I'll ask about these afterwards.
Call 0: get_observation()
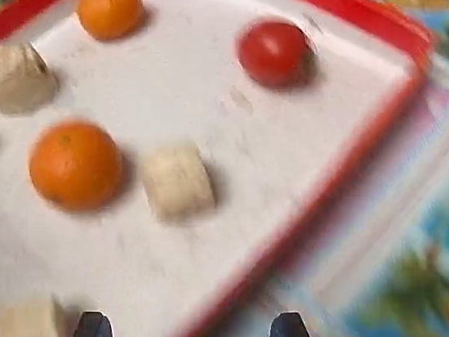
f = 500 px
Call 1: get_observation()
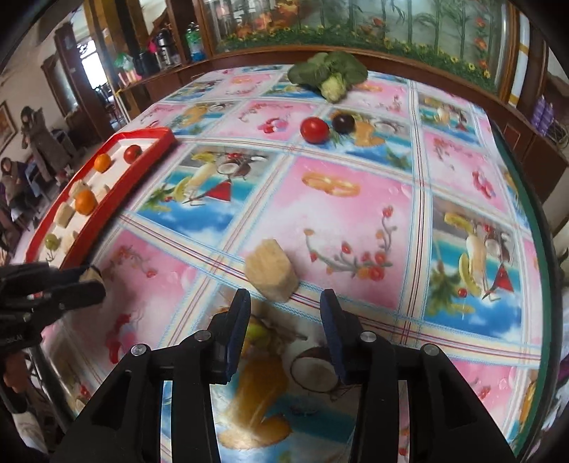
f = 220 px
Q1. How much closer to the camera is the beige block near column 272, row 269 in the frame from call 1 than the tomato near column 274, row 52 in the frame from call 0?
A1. 89mm

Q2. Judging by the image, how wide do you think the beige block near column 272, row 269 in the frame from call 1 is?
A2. about 25mm

